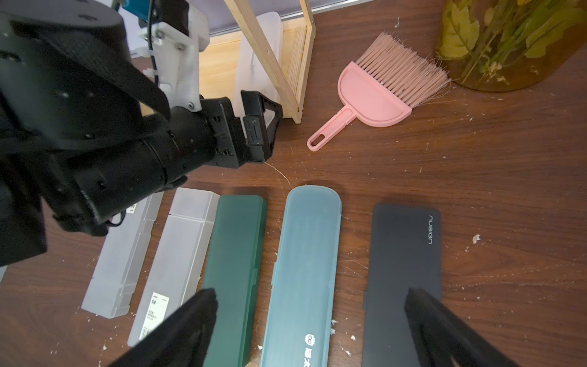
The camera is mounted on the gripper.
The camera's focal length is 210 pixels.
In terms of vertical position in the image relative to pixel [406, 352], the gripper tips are further up.
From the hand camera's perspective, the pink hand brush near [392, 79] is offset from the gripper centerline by 8.1 centimeters up.
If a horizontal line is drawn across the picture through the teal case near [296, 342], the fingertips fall above it.
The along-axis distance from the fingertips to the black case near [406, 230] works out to 11.7 centimeters.
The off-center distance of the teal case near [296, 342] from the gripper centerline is 0.6 centimeters left.
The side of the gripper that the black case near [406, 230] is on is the right.
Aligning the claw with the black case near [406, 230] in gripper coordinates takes 11.3 centimeters right and 5.3 centimeters down.
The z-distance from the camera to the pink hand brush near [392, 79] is 30.1 centimeters.
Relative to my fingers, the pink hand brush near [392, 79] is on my right.
